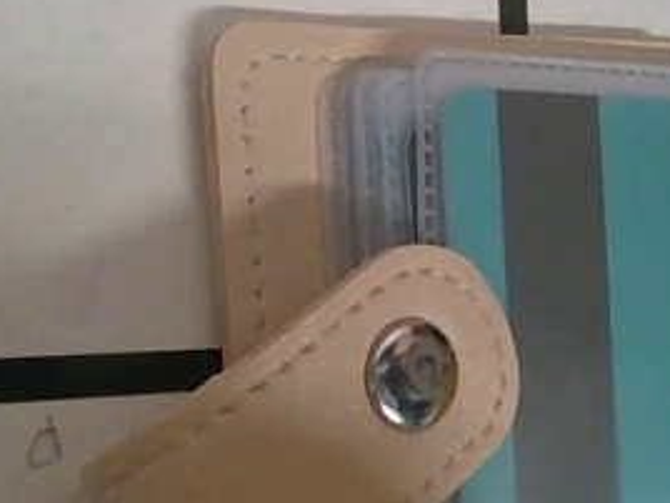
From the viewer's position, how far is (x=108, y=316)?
9.3cm

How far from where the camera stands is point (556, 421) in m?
0.099

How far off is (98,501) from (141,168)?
31 millimetres

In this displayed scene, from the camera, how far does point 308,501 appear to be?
0.085 m

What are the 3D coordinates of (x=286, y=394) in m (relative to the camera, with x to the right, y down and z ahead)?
(-0.004, 0.012, 0.084)

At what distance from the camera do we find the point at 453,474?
88 millimetres

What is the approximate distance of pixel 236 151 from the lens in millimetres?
97

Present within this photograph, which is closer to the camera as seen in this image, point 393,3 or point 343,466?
point 343,466

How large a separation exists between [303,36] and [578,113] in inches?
1.18

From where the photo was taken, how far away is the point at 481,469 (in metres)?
0.095

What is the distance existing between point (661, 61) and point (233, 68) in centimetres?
5.5

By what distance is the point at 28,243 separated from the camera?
0.091m

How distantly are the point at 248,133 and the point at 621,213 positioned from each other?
0.132 feet

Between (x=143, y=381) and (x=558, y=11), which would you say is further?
(x=558, y=11)

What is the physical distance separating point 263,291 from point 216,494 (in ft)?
0.069

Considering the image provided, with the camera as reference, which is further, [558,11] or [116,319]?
[558,11]

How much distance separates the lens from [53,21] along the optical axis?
0.093 m

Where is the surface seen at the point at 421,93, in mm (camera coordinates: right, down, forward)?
(9, -16, 100)

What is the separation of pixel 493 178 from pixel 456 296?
0.053 ft

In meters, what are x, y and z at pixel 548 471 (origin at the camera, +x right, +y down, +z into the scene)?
(0.022, 0.022, 0.098)

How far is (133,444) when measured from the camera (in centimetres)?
8.6
